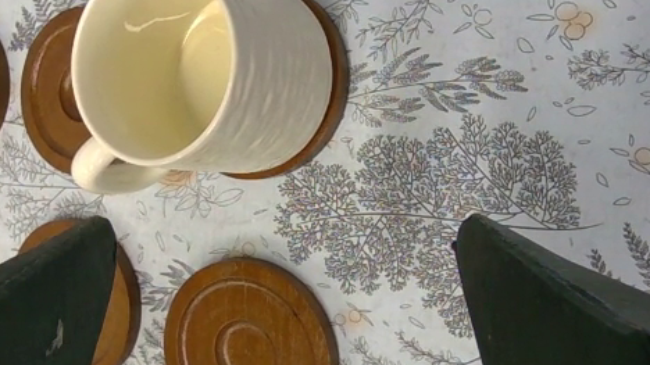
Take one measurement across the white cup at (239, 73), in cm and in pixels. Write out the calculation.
Real span ≈ 12.4 cm
Edge pixels: (71, 76), (332, 72)
Span in pixels = √((332 - 71)² + (76 - 72)²) = 261 px
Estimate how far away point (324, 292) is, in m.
0.33
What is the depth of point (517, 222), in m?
0.28
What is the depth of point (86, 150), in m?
0.29
